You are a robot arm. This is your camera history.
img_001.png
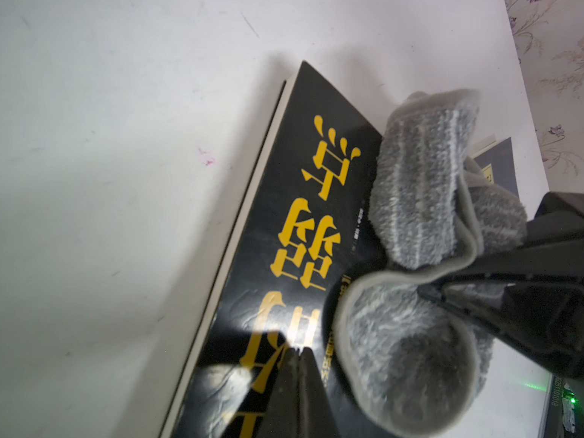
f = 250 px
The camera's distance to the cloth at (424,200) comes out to 110 mm.
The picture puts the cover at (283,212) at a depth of 100 mm.
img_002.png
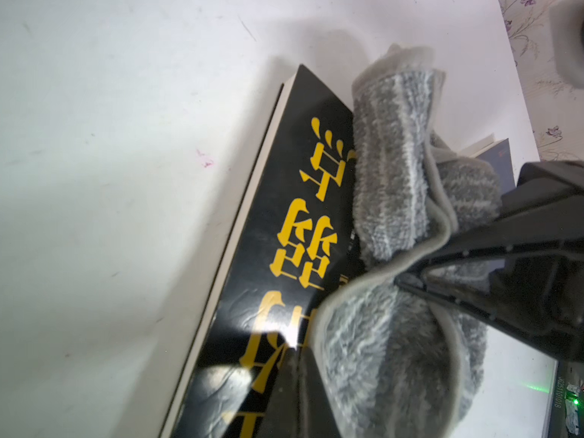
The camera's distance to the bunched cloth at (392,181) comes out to 108 mm.
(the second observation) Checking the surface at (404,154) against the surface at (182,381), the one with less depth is the surface at (182,381).
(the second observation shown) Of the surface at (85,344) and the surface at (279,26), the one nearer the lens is the surface at (85,344).
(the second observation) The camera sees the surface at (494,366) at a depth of 216 mm.
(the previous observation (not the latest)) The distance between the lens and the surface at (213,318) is 85 mm.
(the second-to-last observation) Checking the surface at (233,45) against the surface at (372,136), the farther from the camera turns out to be the surface at (372,136).
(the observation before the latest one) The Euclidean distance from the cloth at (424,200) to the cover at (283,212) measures 63 mm.
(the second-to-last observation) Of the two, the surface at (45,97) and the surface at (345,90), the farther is the surface at (345,90).
